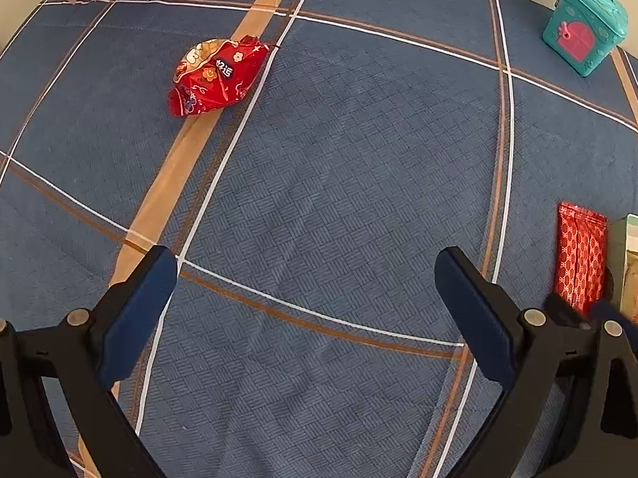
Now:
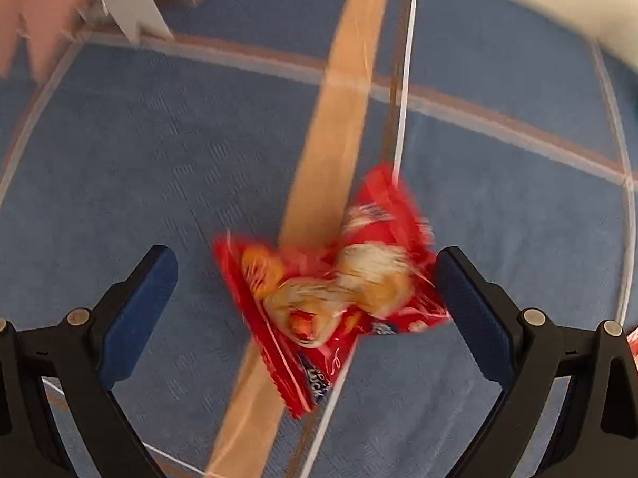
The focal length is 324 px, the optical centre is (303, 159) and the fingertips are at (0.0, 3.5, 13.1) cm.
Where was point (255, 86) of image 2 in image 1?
[211, 15]
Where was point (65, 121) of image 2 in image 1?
[99, 42]
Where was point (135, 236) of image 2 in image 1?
[132, 88]
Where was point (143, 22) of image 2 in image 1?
out of view
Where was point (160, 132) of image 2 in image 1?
[155, 40]
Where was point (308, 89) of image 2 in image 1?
[240, 13]
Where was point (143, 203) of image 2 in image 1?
[140, 72]
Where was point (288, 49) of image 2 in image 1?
[232, 0]
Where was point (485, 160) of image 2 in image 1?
[346, 43]
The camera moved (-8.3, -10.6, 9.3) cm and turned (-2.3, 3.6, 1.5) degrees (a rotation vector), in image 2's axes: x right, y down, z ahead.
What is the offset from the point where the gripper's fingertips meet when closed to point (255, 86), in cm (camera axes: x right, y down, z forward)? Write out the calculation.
Same point in image 1: (211, 15)
Lens distortion: too large to triangulate
Depth ≈ 17.5 cm
Right of the camera ≈ -2.6 cm
Down from the camera ≈ -4.1 cm
Offset = (right, down, depth) - fingertips = (-2.6, -4.1, 17.5) - (0.0, 3.5, 13.1) = (-2.6, -7.6, 4.4) cm
Between the fingers? no
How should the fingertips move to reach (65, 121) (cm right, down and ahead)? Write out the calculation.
Same point in image 1: (99, 42)
Lens distortion: too large to triangulate
Depth ≈ 17.0 cm
Right of the camera ≈ -15.6 cm
Down from the camera ≈ -2.5 cm
Offset = (right, down, depth) - fingertips = (-15.6, -2.5, 17.0) - (0.0, 3.5, 13.1) = (-15.6, -6.0, 3.9) cm
Between the fingers? no
